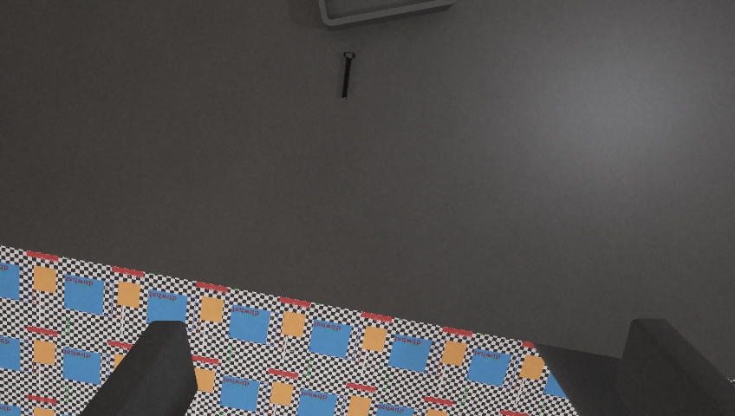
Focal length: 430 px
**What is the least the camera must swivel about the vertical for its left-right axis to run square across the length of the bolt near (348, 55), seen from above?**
5 deg

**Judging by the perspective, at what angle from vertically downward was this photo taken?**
14 deg

